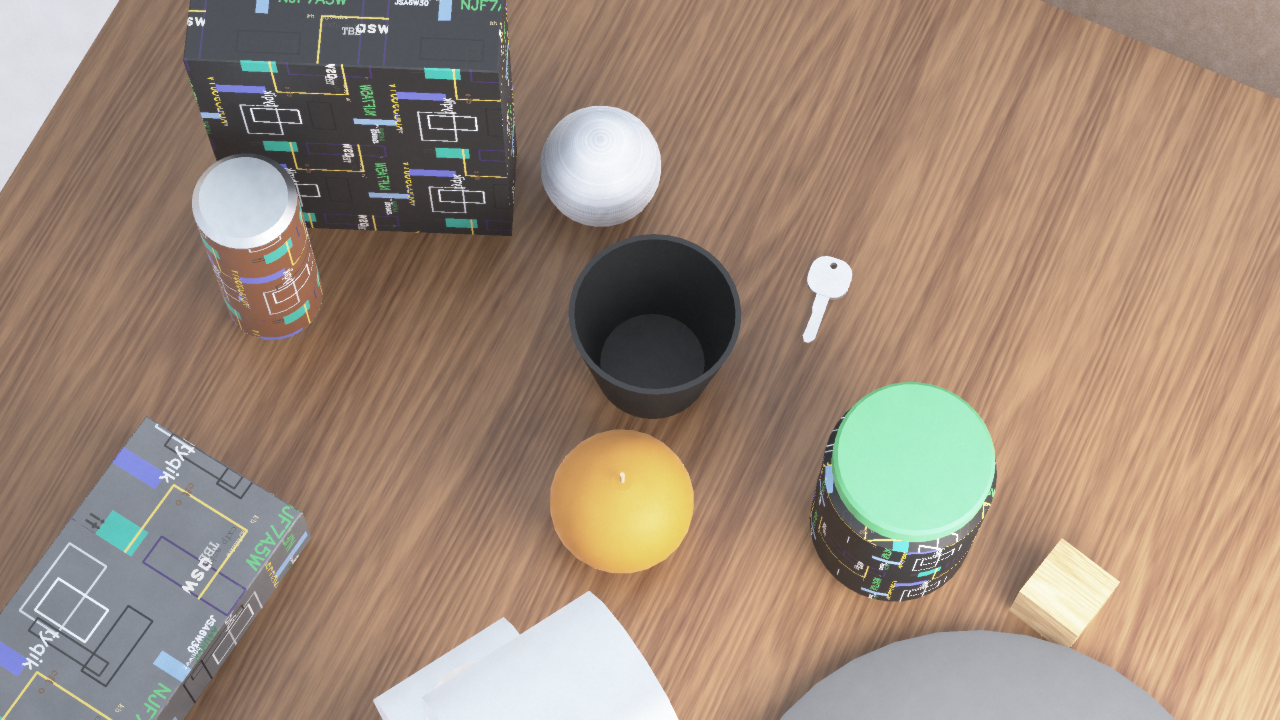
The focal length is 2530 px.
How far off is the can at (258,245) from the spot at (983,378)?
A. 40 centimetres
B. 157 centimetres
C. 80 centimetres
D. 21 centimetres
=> A.
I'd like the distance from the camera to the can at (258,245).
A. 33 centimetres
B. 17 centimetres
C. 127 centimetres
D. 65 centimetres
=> C.
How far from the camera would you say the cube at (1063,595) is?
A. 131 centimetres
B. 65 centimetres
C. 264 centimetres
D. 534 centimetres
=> A.
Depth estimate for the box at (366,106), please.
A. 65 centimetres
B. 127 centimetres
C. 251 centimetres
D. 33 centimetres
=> B.
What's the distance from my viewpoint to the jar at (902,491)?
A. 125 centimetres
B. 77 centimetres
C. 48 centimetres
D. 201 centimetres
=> A.
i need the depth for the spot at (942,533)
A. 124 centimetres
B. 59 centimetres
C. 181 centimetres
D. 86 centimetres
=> A.
